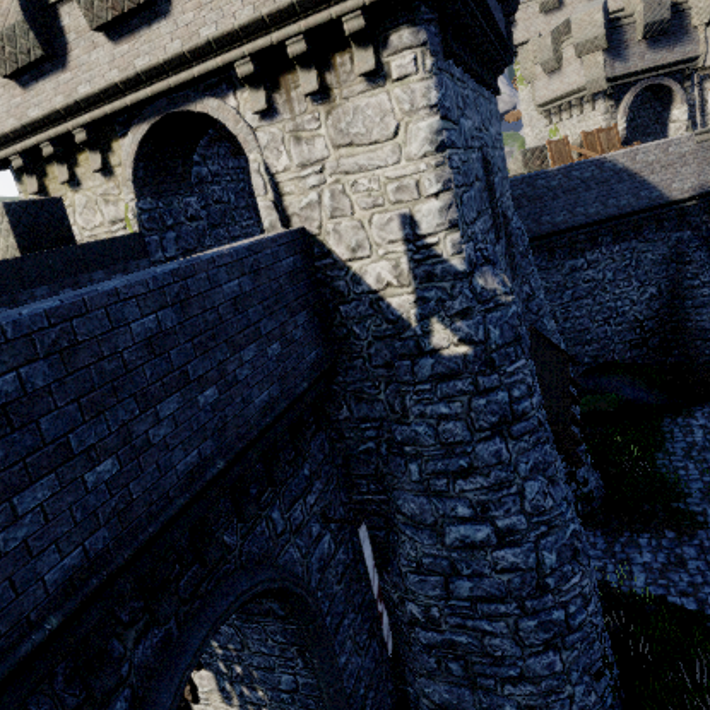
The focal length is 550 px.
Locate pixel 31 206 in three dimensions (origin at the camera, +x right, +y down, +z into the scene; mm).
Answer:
(-5878, -2704, 9298)

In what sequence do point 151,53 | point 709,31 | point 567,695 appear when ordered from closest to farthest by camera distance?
point 151,53
point 567,695
point 709,31

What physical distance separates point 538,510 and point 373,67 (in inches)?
316

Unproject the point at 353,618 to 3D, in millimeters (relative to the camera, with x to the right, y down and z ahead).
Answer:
(-94, 5361, 11337)

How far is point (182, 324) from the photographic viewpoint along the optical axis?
6476 mm

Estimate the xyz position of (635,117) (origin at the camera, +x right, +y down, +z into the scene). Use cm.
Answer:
(1529, -1319, 3185)

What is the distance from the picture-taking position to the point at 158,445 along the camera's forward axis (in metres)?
5.90

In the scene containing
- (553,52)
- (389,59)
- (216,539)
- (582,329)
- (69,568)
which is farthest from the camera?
(553,52)

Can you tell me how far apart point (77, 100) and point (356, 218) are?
5.99 metres

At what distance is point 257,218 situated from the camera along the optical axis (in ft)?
61.1

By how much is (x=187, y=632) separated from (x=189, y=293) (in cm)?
417

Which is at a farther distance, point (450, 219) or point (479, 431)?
point (479, 431)

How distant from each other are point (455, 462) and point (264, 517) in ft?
11.9

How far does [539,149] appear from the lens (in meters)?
27.7

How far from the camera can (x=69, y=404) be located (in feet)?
15.9

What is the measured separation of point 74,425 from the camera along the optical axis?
489 cm

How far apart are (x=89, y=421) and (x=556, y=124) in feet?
109

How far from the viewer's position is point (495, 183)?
45.6ft

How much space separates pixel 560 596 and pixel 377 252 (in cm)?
704

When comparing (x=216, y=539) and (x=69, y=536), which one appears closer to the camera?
(x=69, y=536)

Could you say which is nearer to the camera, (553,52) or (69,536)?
(69,536)

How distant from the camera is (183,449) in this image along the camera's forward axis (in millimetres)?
6290

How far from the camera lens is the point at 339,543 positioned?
437 inches
